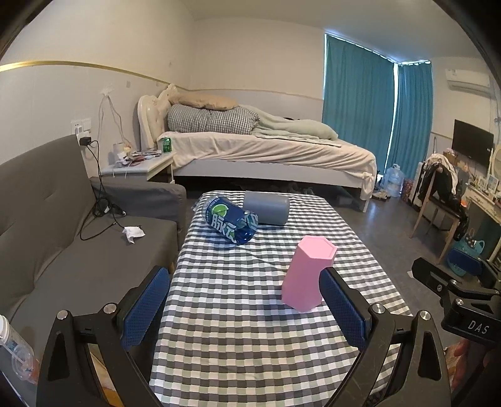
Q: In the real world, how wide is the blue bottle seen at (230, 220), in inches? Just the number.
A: 2.5
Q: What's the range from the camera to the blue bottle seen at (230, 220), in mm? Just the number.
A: 352
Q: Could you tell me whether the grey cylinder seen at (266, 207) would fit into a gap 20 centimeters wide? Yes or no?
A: Yes.
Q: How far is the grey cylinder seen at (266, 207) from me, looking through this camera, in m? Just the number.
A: 0.419
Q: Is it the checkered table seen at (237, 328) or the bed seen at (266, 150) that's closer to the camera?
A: checkered table
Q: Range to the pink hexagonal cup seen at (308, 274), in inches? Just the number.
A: 8.6
